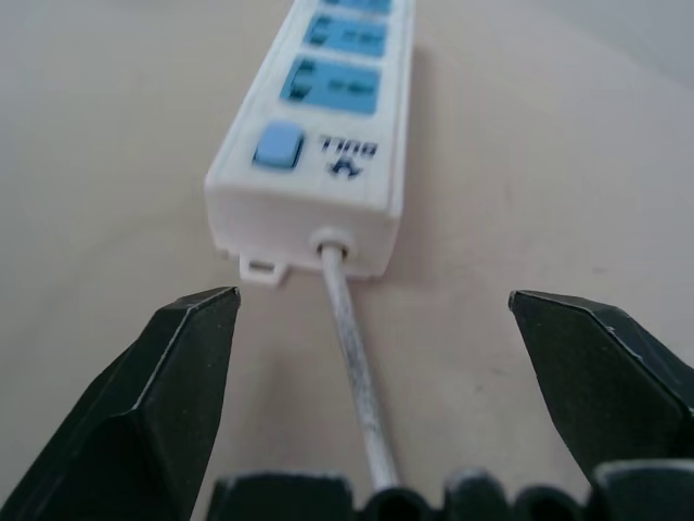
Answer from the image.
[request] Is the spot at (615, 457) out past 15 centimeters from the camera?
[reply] No.
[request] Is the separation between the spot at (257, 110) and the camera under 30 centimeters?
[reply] Yes.
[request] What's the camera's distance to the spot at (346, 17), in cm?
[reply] 19.3 centimeters.
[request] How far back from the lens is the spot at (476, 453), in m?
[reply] 0.122 meters.
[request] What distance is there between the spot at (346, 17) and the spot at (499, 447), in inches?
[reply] 7.2 inches.
